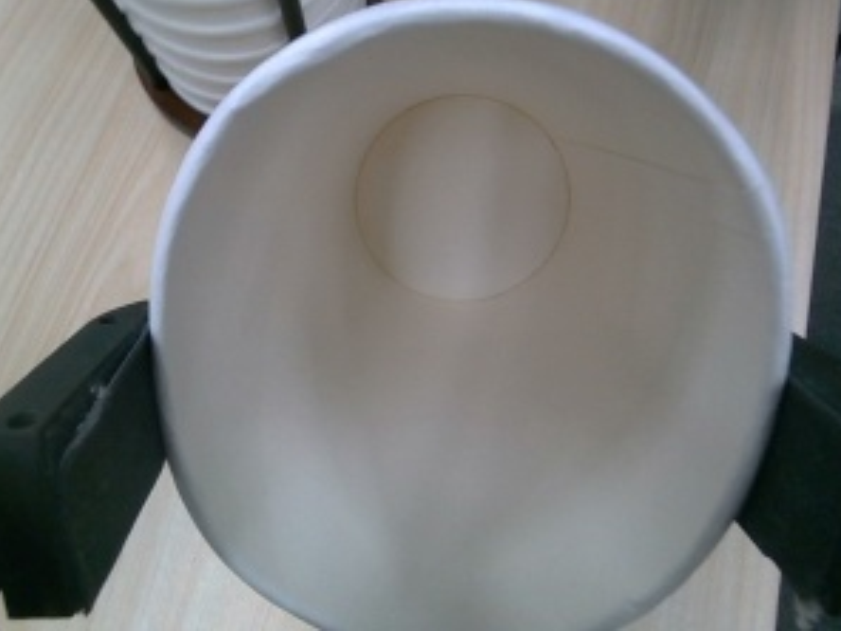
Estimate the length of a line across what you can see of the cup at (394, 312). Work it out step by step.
Physical size ≈ 7.6 cm
Endpoints: (152, 312), (788, 312)
Size in the image = 788 - 152 = 636 px
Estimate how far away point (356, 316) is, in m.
0.132
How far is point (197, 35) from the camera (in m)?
0.193
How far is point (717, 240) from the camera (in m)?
0.079
